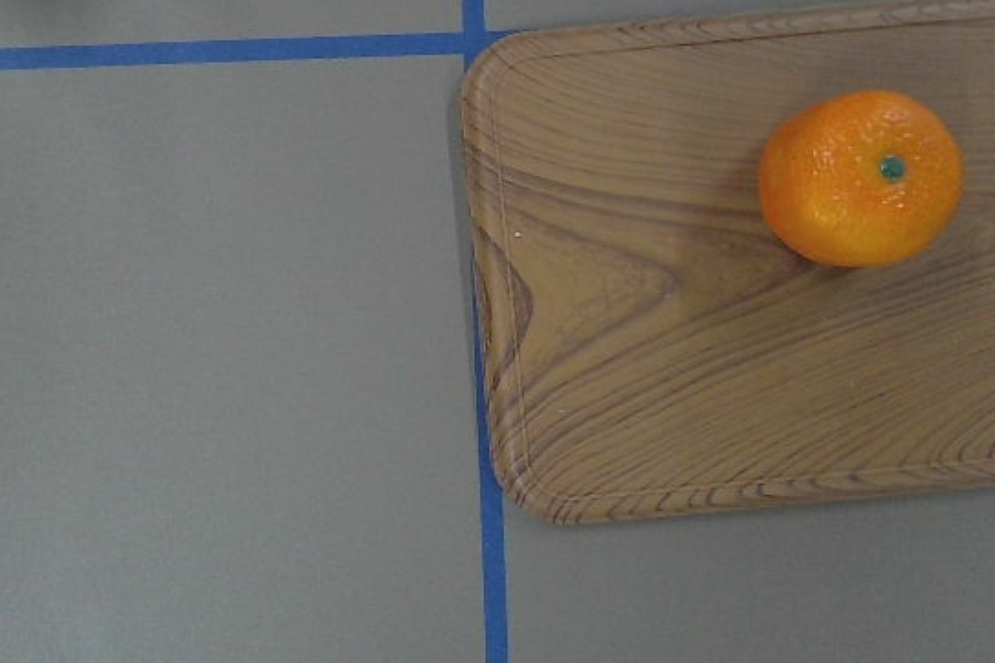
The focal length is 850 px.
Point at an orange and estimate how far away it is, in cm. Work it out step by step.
Pixel: (860, 176)
Endpoints: (862, 92), (862, 266)
Apparent size = 266 - 92 = 174 px
True size ≈ 6.7 cm
Distance = focal length · true size / apparent size = 850 · 6.7 / 174 = 32.7 cm
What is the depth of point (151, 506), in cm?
38.1
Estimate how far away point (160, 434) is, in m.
0.382
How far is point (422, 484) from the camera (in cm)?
38.1
